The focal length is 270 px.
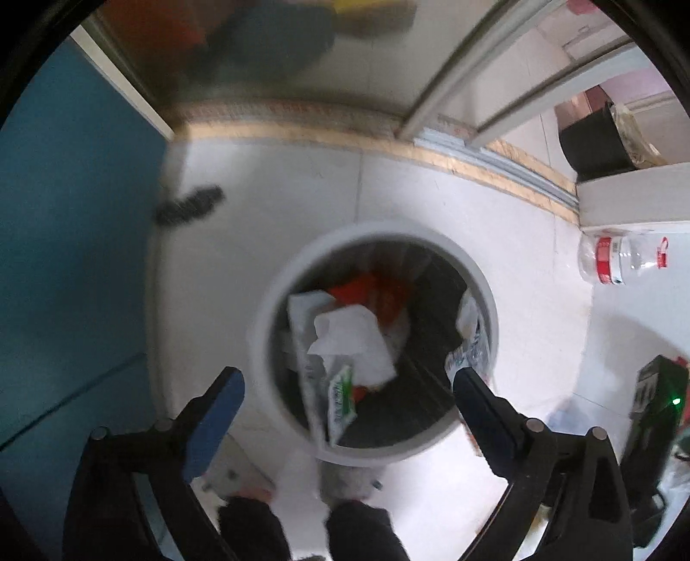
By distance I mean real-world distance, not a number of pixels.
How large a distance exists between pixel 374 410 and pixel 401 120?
54.1 centimetres

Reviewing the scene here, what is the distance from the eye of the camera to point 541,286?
2.105 feet

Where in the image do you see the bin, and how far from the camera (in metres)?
(479,276), 0.266 metres

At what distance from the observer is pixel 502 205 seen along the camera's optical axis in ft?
1.952

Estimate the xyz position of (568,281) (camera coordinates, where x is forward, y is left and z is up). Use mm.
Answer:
(673, -760, 49)

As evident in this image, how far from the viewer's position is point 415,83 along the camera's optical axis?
335 mm

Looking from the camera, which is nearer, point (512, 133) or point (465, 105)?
point (465, 105)

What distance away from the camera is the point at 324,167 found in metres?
0.508

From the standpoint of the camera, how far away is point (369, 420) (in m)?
0.295

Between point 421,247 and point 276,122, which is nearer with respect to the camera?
point 421,247

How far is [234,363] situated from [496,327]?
0.473m

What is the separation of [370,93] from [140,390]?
2.137 ft

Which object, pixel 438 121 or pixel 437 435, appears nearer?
pixel 437 435

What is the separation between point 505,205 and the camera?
23.50 inches

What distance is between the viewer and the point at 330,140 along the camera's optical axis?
503mm

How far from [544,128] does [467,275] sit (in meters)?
0.915

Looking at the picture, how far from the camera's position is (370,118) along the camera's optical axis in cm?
47.2

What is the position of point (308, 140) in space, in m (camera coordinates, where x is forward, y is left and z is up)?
(0.495, 0.082, 0.333)
